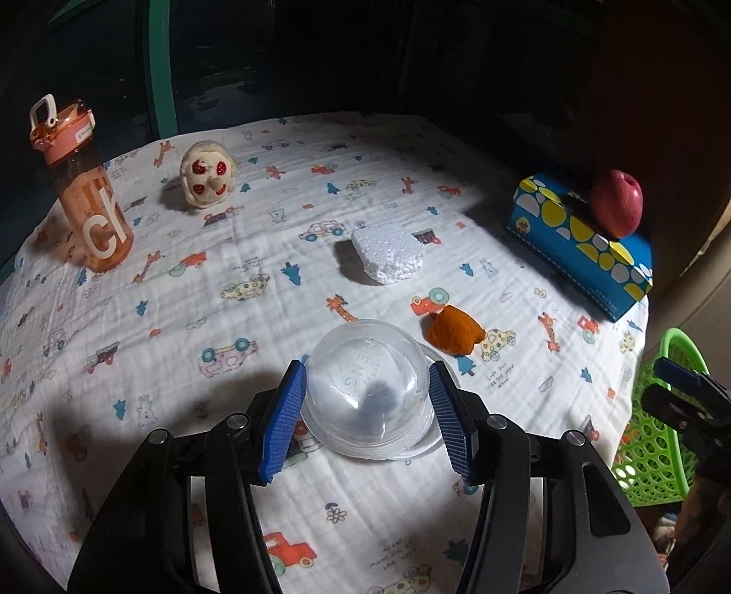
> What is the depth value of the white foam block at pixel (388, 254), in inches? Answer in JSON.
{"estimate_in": 10.4}
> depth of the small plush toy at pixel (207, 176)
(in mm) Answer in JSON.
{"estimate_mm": 283}
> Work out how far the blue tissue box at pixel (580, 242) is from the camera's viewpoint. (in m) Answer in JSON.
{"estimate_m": 0.269}
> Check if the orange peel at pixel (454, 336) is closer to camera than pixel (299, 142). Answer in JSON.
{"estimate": true}
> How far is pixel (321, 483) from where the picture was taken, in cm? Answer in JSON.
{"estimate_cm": 15.8}
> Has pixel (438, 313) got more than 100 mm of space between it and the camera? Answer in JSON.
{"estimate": true}
